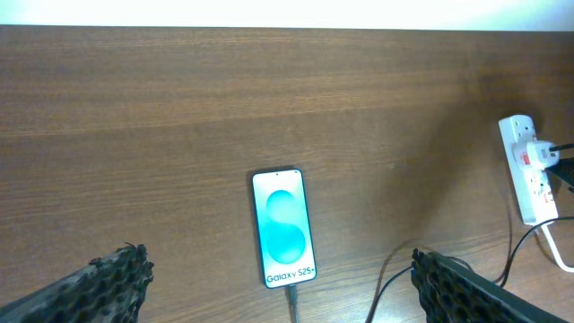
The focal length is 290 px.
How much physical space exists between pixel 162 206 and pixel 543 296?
0.67 m

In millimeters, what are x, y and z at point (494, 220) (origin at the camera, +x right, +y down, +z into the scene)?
(377, 106, 526)

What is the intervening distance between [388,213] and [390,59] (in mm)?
274

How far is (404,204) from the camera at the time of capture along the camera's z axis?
48.1 cm

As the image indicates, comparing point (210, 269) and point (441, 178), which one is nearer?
point (210, 269)

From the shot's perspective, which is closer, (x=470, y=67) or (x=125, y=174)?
(x=125, y=174)

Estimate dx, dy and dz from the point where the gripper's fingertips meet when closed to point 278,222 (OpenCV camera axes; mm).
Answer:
(-12, 50, 314)

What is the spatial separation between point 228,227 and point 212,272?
0.200ft

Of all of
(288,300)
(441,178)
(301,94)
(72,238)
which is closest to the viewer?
(72,238)

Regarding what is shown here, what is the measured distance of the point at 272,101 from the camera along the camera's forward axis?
1.472 ft

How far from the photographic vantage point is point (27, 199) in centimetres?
34.3

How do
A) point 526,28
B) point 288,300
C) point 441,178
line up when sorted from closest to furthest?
point 288,300, point 441,178, point 526,28

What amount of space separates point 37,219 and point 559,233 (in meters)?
0.86

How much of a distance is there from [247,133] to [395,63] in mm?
305

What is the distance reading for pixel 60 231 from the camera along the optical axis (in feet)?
1.14

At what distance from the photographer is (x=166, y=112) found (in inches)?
15.87

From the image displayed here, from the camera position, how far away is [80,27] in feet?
1.28

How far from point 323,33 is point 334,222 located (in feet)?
1.03

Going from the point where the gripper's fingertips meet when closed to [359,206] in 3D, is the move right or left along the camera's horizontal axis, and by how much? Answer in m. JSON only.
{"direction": "right", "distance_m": 0.113}

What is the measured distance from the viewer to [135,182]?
0.38 m

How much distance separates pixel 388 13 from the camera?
489 mm

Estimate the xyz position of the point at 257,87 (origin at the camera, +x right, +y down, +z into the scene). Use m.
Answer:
(-0.046, -0.114, 0.446)

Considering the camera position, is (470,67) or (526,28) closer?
(470,67)

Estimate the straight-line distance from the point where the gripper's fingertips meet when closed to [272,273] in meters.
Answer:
0.32

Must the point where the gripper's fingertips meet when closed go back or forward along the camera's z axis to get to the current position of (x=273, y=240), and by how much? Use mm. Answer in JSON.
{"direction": "forward", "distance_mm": 308}

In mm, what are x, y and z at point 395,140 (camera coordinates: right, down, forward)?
(183, -37, 497)

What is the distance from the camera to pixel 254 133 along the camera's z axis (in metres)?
0.43
